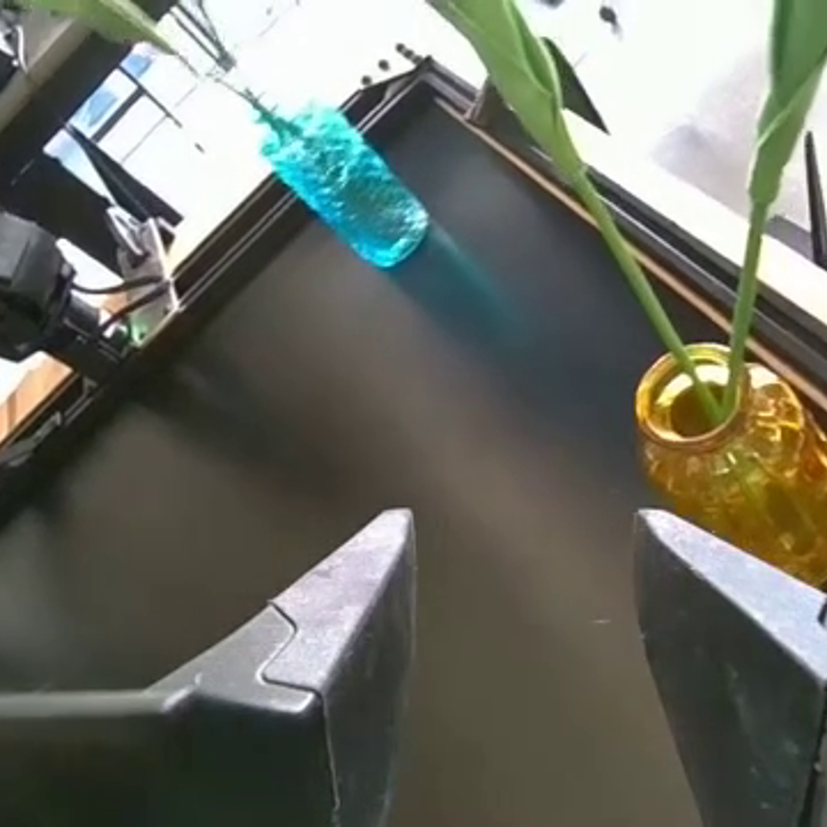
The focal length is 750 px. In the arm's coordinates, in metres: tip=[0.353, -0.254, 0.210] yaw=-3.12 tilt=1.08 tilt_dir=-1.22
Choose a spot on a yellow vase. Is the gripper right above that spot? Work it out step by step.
Yellow vase: pixel (750, 472)
Where the gripper would land: (817, 775)
Error right in the image ≈ 0.016 m, ignoring height (the point only appears left of the landing spot because of the viewpoint)
Error up in the image ≈ 0.072 m
Image right, in the arm's axes = (cos(yaw), sin(yaw)) = (cos(-3.12), sin(-3.12)) = (-1.000, -0.022)
Image up, in the arm's axes = (-sin(yaw), cos(yaw)) = (0.022, -1.000)
Move = error right × image right + error up × image up = 0.016 × (-1.000, -0.022) + 0.072 × (0.022, -1.000) = (-0.014, -0.072) m
Goal = tip + move = (0.353, -0.254) + (-0.014, -0.072) = (0.339, -0.326) m
Length of the move = √((-0.014)² + (-0.072)²) = 0.073 m
Lined up (within 0.02 m)? 0.073 ≥ 0.02, so no
